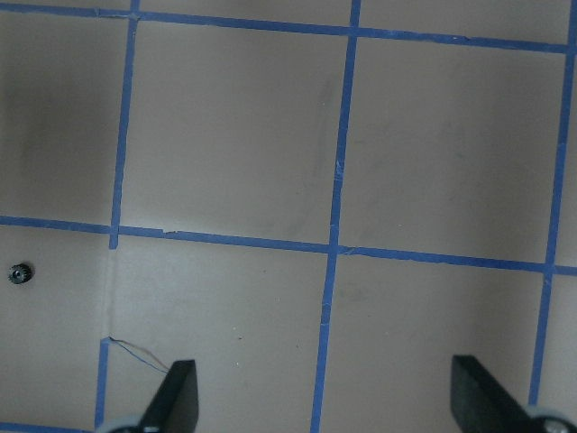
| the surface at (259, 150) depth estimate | 46.5cm. |
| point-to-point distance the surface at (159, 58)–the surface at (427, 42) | 29.5cm. |
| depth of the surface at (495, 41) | 45.3cm. |
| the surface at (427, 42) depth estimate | 45.5cm. |
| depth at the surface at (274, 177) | 46.5cm. |
